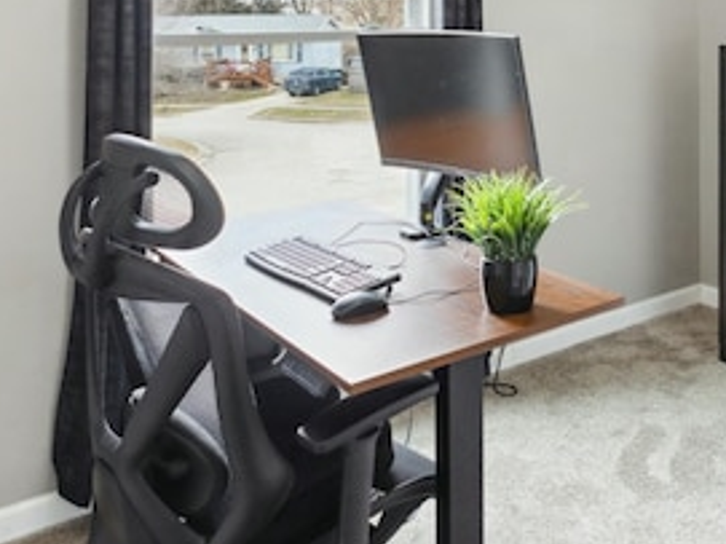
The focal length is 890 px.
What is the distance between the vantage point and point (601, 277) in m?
3.73

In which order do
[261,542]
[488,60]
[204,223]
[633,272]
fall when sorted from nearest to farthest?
[204,223] → [261,542] → [488,60] → [633,272]

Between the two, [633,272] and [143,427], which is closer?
[143,427]

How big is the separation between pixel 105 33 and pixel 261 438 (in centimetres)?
145

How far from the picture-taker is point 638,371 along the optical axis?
3.38 meters

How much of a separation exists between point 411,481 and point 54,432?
127 centimetres

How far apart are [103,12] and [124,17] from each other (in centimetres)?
5

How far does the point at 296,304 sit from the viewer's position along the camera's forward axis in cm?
187

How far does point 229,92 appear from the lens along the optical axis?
2.97 meters

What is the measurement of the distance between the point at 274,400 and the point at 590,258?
2.09 m

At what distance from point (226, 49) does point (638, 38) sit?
1.76 meters

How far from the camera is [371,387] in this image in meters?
1.45

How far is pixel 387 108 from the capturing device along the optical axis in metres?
2.41

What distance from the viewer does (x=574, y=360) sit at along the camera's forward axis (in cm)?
355

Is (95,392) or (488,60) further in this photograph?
(488,60)

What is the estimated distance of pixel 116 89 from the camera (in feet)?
8.34

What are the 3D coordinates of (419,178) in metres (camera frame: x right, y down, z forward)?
(0.21, -0.34, 3.27)

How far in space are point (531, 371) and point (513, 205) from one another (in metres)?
1.93

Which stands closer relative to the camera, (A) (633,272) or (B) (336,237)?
(B) (336,237)

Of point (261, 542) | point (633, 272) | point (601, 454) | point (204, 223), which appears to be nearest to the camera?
point (204, 223)

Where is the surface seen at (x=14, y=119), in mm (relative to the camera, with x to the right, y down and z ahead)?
(-890, -413, 2548)

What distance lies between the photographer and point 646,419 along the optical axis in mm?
2984

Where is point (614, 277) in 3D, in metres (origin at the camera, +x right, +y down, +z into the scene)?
(1.09, 0.03, 3.77)
